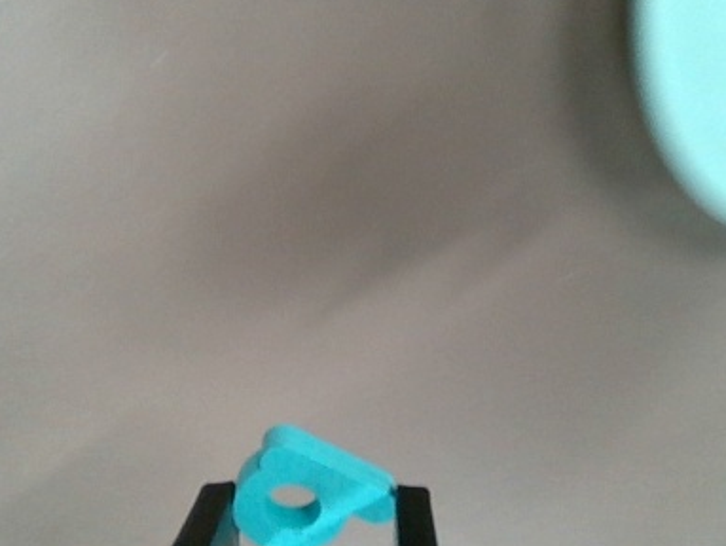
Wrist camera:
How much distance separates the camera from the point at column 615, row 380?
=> 31.6 cm.
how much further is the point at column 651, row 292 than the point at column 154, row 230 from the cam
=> 6.3 cm.
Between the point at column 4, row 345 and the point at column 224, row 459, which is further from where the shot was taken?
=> The point at column 224, row 459.
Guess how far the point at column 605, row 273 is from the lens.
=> 29.2 cm.
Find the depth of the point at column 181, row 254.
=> 24.4 cm.
